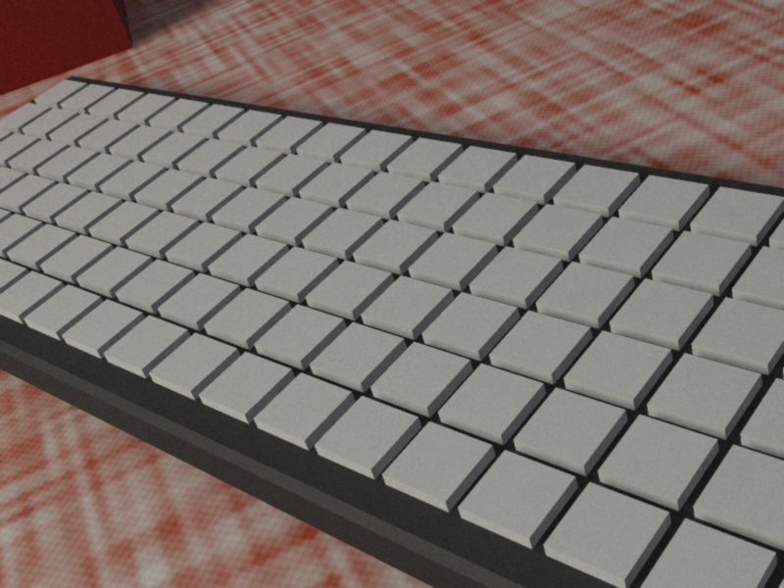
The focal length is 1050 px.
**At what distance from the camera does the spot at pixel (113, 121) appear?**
about 38.4 centimeters

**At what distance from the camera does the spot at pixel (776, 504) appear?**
about 17.9 centimeters

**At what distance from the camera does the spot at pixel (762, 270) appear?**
about 22.6 centimeters

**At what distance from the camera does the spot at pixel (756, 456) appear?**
about 18.8 centimeters

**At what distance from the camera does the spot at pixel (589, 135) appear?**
about 32.3 centimeters

